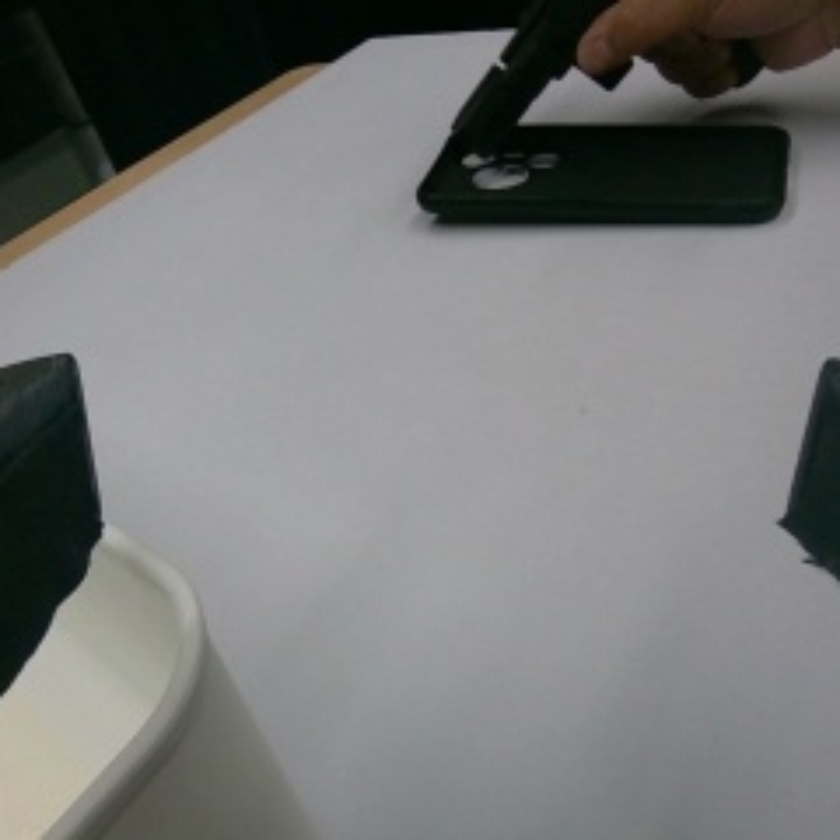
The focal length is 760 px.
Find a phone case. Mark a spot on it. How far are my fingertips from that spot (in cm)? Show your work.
Where the fingertips would meet: pixel (459, 433), depth: about 11.2 cm
Phone case: pixel (575, 173), depth: about 37.4 cm
Ahead = object depth - fingertip depth = 37.4 - 11.2 = 26.2 cm
Right of the fingertips: about 8.1 cm
Down from the fingertips: about -12.4 cm
Straight-line distance = sqrt(ahead^2 + right^2 + down^2) = sqrt(26.2^2 + 8.1^2 + (-12.4)^2) = 30.1 cm
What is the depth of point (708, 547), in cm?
20.6
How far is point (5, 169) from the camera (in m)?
1.739
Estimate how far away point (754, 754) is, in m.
0.164
